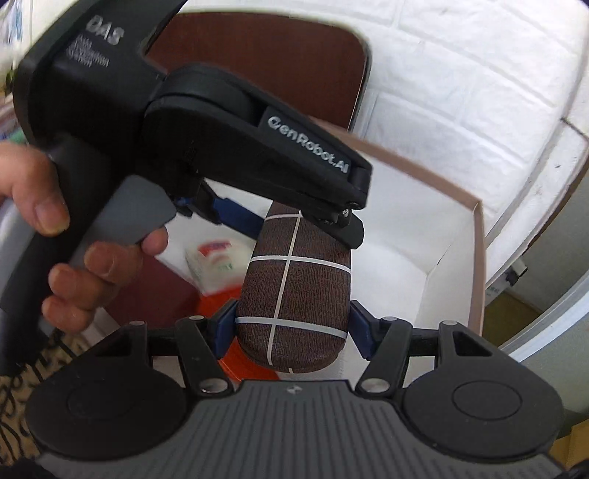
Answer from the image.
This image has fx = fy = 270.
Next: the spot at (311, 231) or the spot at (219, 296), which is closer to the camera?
the spot at (311, 231)
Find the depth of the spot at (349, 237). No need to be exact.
5 inches
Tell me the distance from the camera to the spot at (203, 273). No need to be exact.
9 inches
